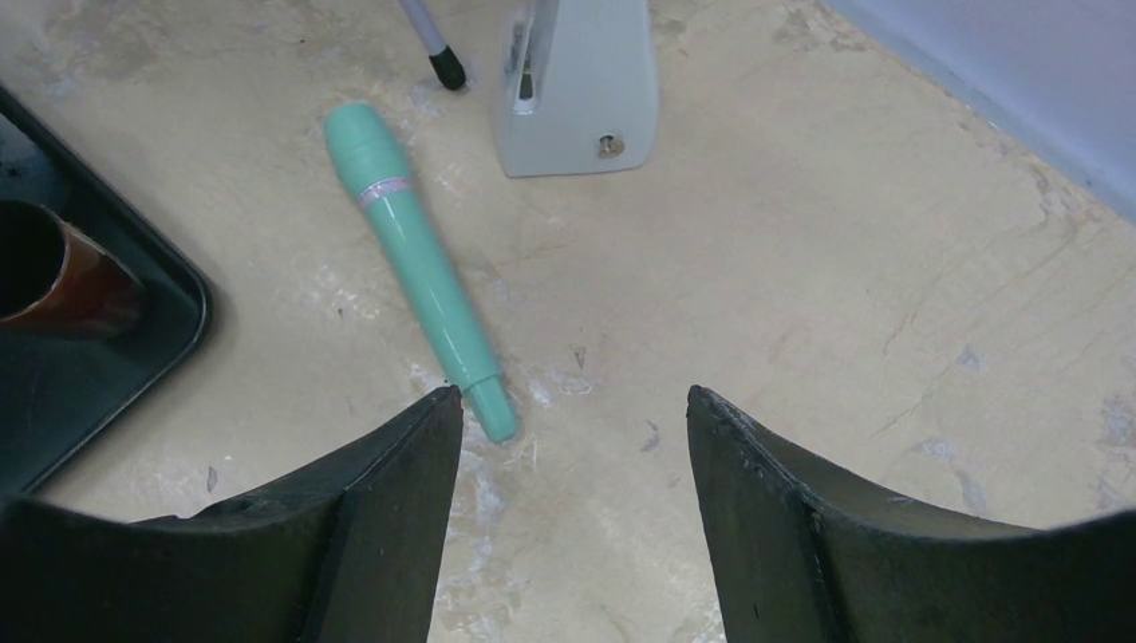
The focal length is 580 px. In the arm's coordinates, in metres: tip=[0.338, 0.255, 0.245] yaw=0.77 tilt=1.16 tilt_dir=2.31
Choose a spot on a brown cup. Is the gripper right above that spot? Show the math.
Brown cup: pixel (68, 288)
Spot straight below the gripper: (551, 497)
Offset right in the picture ≈ -0.250 m
Offset up in the picture ≈ 0.094 m
Picture right, in the arm's axes = (cos(yaw), sin(yaw)) = (cos(0.77), sin(0.77)) = (0.718, 0.696)
Picture up, in the arm's axes = (-sin(yaw), cos(yaw)) = (-0.696, 0.718)
Move = offset right × picture right + offset up × picture up = -0.250 × (0.718, 0.696) + 0.094 × (-0.696, 0.718) = (-0.245, -0.107) m
Goal = tip + move = (0.338, 0.255) + (-0.245, -0.107) = (0.093, 0.148) m
Distance to move = √((-0.245)² + (-0.107)²) = 0.267 m
Lined up (within 0.02 m)? 0.267 ≥ 0.02, so no
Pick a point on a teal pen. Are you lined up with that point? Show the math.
Teal pen: pixel (373, 168)
Spot straight below the gripper: (551, 497)
Offset right in the picture ≈ -0.115 m
Offset up in the picture ≈ 0.192 m
Picture right, in the arm's axes = (cos(yaw), sin(yaw)) = (cos(0.77), sin(0.77)) = (0.718, 0.696)
Picture up, in the arm's axes = (-sin(yaw), cos(yaw)) = (-0.696, 0.718)
Move = offset right × picture right + offset up × picture up = -0.115 × (0.718, 0.696) + 0.192 × (-0.696, 0.718) = (-0.216, 0.058) m
Goal = tip + move = (0.338, 0.255) + (-0.216, 0.058) = (0.122, 0.313) m
Distance to move = √((-0.216)² + 0.058²) = 0.224 m
Lined up (within 0.02 m)? 0.224 ≥ 0.02, so no
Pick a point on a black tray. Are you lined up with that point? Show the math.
Black tray: pixel (73, 382)
Spot straight below the gripper: (551, 497)
Offset right in the picture ≈ -0.297 m
Offset up in the picture ≈ 0.065 m
Picture right, in the arm's axes = (cos(yaw), sin(yaw)) = (cos(0.77), sin(0.77)) = (0.718, 0.696)
Picture up, in the arm's axes = (-sin(yaw), cos(yaw)) = (-0.696, 0.718)
Move = offset right × picture right + offset up × picture up = -0.297 × (0.718, 0.696) + 0.065 × (-0.696, 0.718) = (-0.258, -0.160) m
Goal = tip + move = (0.338, 0.255) + (-0.258, -0.160) = (0.080, 0.095) m
Distance to move = √((-0.258)² + (-0.160)²) = 0.304 m
Lined up (within 0.02 m)? 0.304 ≥ 0.02, so no
